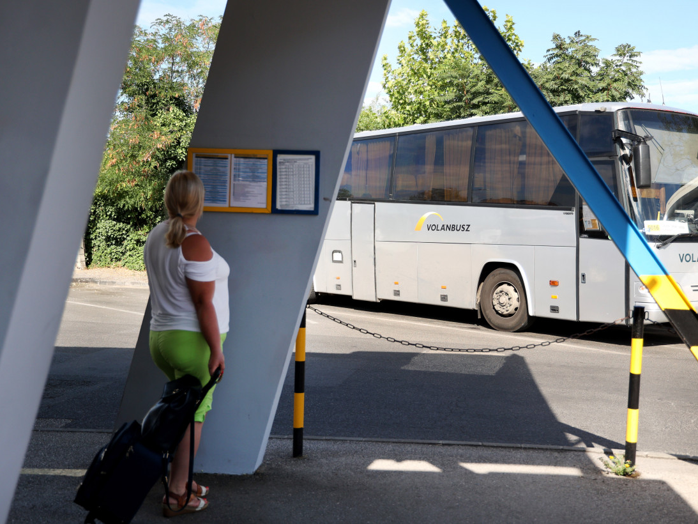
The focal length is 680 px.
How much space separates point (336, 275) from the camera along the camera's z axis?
15208 mm

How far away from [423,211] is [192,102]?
11.6 metres

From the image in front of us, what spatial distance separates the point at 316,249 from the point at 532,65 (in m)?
20.8

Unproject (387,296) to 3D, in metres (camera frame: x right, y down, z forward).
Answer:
(0.80, 0.71, 14.07)

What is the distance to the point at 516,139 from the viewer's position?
1186cm

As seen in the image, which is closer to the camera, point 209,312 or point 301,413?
point 209,312

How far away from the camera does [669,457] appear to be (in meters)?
5.03

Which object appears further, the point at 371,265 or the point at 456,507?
the point at 371,265

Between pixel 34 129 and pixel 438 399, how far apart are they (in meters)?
5.43

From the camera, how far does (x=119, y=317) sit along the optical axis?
12.7 metres

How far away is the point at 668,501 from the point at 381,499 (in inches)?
67.7

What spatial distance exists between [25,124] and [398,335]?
30.3 feet

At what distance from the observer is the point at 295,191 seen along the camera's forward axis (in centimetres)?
421

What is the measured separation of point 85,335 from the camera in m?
10.5

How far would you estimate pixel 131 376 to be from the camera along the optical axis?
4.29m

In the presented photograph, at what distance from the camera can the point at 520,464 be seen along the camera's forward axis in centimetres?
470

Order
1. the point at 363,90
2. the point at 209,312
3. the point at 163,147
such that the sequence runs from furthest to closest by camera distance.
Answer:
the point at 163,147 > the point at 363,90 > the point at 209,312

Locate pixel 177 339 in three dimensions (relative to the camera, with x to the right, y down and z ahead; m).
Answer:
(-0.86, 0.39, 3.43)

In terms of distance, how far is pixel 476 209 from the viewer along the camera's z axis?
12262 millimetres

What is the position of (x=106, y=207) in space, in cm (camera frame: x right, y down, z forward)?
(-752, -170, 2114)

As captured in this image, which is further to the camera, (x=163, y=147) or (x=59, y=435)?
(x=163, y=147)

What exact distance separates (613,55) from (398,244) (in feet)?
36.9

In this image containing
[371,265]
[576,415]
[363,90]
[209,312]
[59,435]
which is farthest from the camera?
[371,265]
